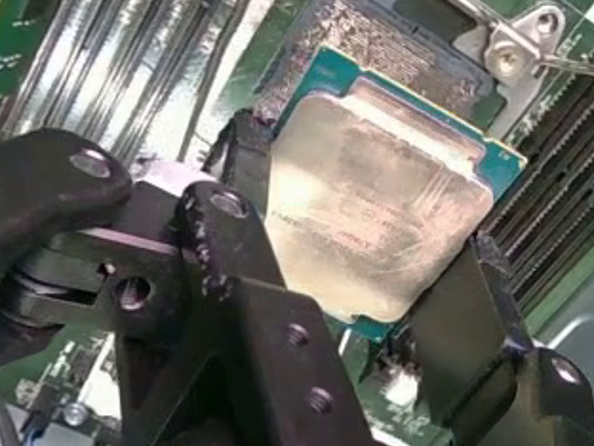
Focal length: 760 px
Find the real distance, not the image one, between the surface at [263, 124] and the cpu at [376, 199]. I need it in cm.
2.5

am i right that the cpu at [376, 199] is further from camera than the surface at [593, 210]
No.

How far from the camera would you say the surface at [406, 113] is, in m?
0.140

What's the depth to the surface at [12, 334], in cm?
9.6

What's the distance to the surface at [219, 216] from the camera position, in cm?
10.9

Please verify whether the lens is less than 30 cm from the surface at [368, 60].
Yes.

